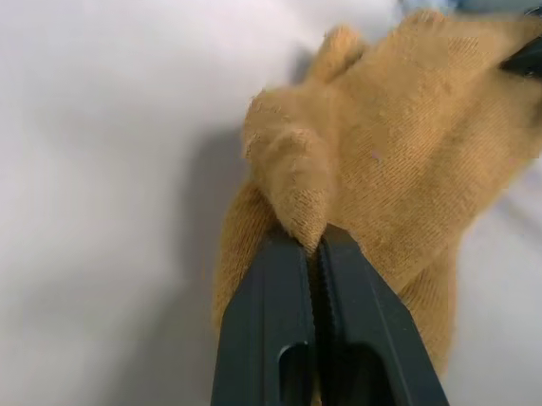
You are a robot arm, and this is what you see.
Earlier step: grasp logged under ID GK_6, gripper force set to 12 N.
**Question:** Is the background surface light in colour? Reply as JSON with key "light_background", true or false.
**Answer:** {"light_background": true}

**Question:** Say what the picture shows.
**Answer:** A dark gripper pinching a piece of mustard-brown fabric above a pale, plain surface.

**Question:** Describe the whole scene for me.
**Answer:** A dark two-fingered gripper comes in from the bottom of the frame and is pinching a fold of mustard-brown, knit-looking fabric. The fabric hangs or lies over a blurry, pale surface. A second dark tip is partly visible at the right edge, and there's something bluish-grey at the top.

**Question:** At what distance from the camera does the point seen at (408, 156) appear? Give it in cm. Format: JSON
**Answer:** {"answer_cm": 11.7}

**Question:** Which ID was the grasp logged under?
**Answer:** GK_6

